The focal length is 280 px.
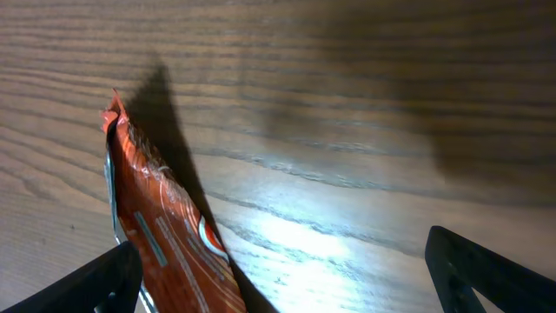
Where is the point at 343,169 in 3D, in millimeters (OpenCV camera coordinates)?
(32, 7, 133)

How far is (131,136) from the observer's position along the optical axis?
14.8 cm

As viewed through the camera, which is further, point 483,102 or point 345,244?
point 345,244

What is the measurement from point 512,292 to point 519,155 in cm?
7.2

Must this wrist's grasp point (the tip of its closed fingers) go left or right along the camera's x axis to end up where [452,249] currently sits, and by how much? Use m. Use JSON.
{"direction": "right", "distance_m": 0.052}

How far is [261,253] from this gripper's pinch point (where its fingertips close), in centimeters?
6.4

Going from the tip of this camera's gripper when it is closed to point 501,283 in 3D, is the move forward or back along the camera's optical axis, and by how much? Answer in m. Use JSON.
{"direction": "back", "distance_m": 0.031}

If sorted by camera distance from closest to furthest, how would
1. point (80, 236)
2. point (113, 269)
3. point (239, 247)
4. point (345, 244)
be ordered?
point (113, 269), point (345, 244), point (239, 247), point (80, 236)

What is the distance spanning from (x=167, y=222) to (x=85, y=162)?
80mm

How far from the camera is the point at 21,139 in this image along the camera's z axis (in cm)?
20.4

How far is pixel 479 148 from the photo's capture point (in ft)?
0.372

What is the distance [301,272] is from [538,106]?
0.126 meters

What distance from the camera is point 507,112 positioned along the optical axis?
0.108 m

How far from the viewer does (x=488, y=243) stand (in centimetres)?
11.9

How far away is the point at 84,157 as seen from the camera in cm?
18.6

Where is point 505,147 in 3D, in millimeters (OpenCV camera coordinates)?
(91, -3, 110)

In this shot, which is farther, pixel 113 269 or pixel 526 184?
pixel 526 184

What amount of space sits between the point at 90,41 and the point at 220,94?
92mm

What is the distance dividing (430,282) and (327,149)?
7.7cm

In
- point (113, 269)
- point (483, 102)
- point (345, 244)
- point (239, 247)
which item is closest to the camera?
point (113, 269)

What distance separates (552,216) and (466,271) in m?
0.067

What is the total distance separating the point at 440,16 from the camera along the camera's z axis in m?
0.110

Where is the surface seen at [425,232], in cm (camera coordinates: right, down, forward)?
(6.7, 3.5, 12.6)

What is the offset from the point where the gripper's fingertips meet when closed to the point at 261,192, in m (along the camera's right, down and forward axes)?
(-0.007, -0.015, 0.054)

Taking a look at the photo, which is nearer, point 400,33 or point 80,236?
point 400,33

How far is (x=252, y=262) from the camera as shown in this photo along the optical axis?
158 mm

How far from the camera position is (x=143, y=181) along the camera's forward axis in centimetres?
15.2
